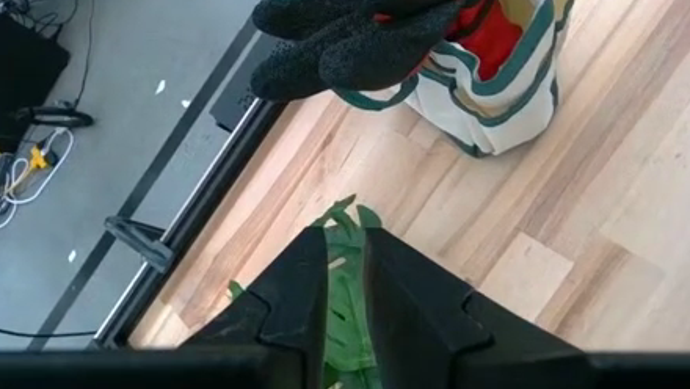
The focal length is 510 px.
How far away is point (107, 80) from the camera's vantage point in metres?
2.018

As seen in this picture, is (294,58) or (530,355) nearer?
(530,355)

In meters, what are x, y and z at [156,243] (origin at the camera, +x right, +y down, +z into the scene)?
(-0.191, 0.050, 0.499)

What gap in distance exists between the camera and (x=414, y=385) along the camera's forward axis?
0.077 m

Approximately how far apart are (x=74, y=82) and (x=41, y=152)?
1.123ft

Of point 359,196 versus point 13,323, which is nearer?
point 359,196

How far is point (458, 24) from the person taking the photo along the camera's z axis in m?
0.293

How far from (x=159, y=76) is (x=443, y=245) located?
1747mm

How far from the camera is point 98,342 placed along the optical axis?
0.502 metres

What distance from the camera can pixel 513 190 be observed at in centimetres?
39.6

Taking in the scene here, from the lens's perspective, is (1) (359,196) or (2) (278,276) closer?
(2) (278,276)

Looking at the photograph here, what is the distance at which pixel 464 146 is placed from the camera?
0.408m

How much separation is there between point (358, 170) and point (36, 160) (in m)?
2.038

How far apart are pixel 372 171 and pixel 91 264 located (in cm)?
164.2

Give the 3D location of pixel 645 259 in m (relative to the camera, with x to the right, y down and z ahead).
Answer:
(0.195, 0.042, 0.350)

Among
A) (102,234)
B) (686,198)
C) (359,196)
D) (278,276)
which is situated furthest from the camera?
(102,234)

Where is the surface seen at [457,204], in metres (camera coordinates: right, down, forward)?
(0.087, 0.007, 0.411)

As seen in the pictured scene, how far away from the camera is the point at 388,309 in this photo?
0.087 meters

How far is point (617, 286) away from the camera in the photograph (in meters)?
0.352

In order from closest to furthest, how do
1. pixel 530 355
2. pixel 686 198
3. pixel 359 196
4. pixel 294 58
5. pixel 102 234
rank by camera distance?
pixel 530 355, pixel 294 58, pixel 686 198, pixel 359 196, pixel 102 234

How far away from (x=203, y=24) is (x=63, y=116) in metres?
0.692

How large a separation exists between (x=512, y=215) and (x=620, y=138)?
92 millimetres

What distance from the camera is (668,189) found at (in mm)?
355
